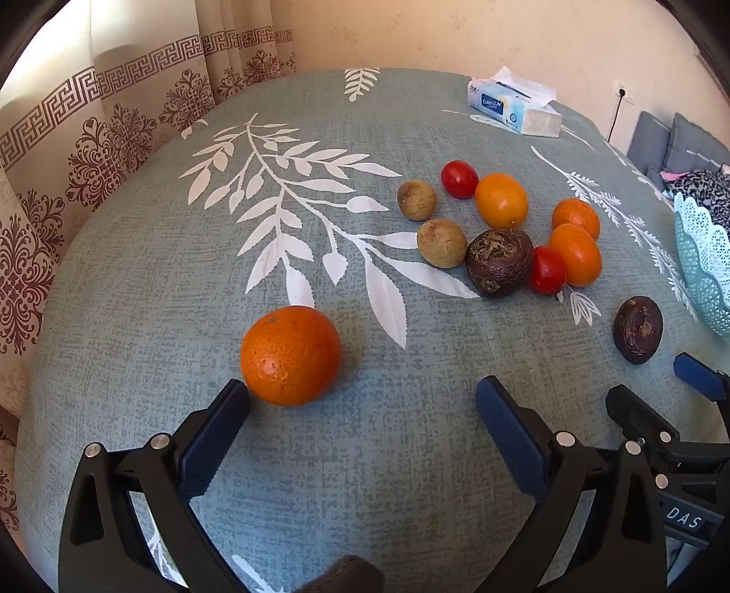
Query: If the camera photo were rotated 180 degrees, which side of the orange at (292, 349) would the dark round fruit at (500, 256) appear on: right or left?
Result: Left.
Query: After an up-down flip of the picture, where would the orange at (292, 349) sit relative to the dark round fruit at (500, 256): right or left?
Result: Left.
Query: To remove the tissue box at (505, 103) from the shot by discarding one half, right or left, which half goes?
Result: Right.
Query: If the screen darkens row by row starting at the bottom, which of the orange at (292, 349) or the dark round fruit at (500, 256) goes dark first?
Result: The orange.
